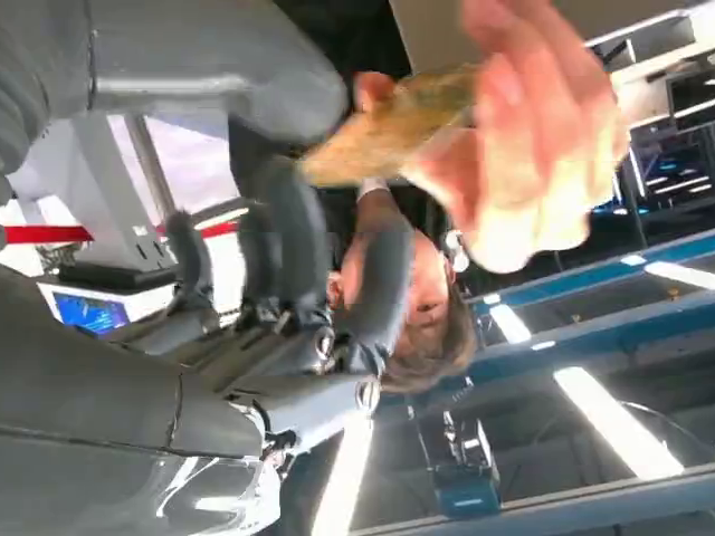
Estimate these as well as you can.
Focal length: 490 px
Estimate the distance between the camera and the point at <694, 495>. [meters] 2.07
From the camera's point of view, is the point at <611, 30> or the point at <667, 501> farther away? point at <667, 501>
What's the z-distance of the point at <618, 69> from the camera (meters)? 2.61
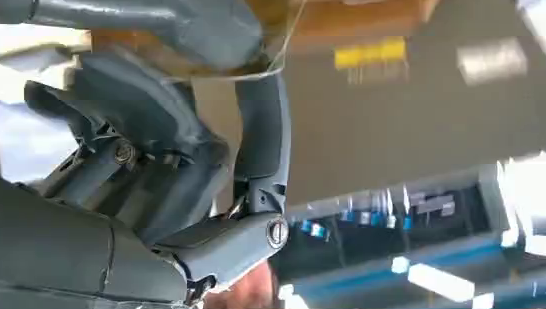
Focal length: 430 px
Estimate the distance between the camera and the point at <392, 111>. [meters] 0.41
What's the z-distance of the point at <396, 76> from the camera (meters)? 0.43
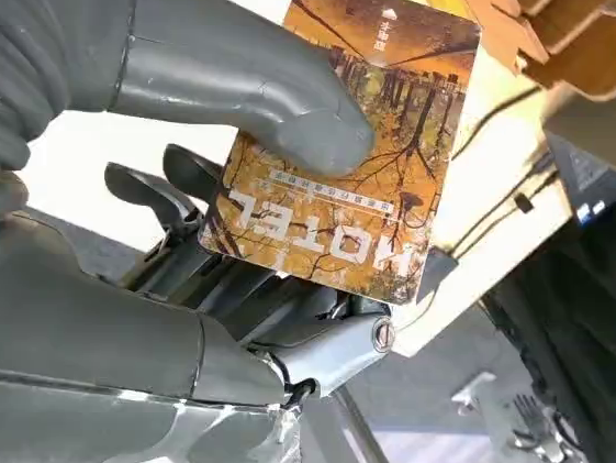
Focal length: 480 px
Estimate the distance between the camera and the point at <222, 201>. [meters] 0.12
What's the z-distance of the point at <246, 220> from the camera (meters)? 0.12
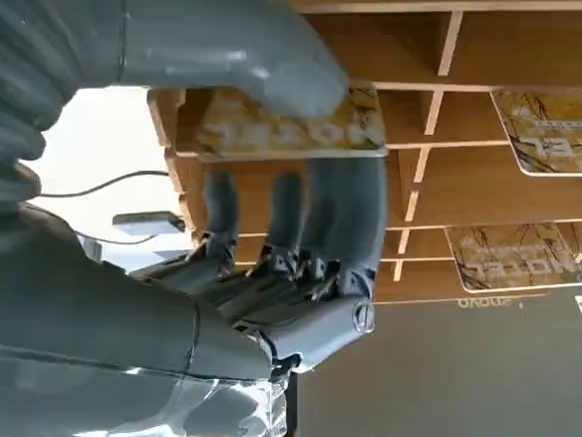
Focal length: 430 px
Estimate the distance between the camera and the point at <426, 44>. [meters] 0.15
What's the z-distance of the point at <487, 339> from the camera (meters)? 0.37
